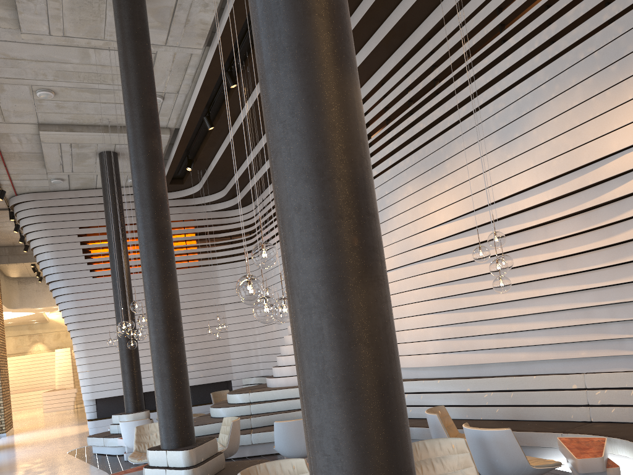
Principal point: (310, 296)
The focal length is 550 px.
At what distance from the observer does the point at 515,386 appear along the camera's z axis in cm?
652

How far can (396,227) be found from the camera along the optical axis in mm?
7753

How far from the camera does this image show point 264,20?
1954 millimetres

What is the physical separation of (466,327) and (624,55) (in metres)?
3.45

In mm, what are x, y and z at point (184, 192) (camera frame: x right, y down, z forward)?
(-3253, -2687, 14110)

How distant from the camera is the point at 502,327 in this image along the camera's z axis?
650 cm

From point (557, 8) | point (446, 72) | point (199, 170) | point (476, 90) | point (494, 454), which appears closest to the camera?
point (494, 454)

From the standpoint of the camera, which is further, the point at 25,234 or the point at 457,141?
the point at 25,234

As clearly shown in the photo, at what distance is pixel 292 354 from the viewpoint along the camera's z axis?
383 inches

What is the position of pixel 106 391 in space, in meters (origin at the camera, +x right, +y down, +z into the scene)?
(-5.16, 2.39, 13.76)

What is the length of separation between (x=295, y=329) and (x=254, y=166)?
10572 millimetres

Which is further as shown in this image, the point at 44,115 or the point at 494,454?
the point at 44,115

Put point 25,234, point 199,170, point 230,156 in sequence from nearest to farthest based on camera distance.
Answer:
1. point 230,156
2. point 199,170
3. point 25,234

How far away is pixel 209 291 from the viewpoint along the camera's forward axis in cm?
1420

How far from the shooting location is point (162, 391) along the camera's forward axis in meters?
5.83

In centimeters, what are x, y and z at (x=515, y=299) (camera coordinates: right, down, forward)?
(235, 4, 622)

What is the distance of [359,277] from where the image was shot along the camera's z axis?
1834mm

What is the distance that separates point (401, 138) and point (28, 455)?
10.2 metres

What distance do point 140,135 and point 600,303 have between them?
5181 millimetres

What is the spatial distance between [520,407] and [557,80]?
11.9 ft

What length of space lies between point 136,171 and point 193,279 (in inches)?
325

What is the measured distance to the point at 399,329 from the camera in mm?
7928

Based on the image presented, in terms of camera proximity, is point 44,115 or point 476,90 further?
point 44,115
